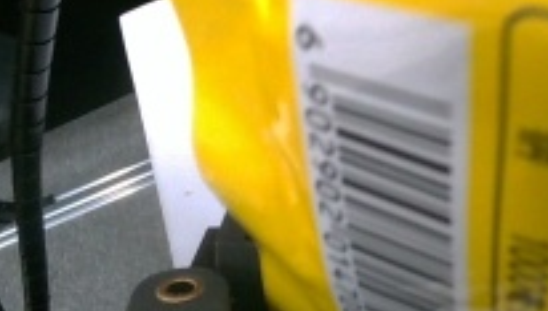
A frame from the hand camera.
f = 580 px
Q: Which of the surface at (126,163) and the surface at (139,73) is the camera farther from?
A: The surface at (126,163)
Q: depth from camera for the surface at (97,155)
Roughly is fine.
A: About 136cm
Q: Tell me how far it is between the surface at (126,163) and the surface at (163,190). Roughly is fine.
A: About 108cm
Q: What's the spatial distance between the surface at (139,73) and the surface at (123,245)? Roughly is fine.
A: About 89cm
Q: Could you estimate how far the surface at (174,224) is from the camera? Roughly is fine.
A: About 25cm
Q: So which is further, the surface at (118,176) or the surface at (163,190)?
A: The surface at (118,176)
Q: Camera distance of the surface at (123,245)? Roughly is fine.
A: About 116cm
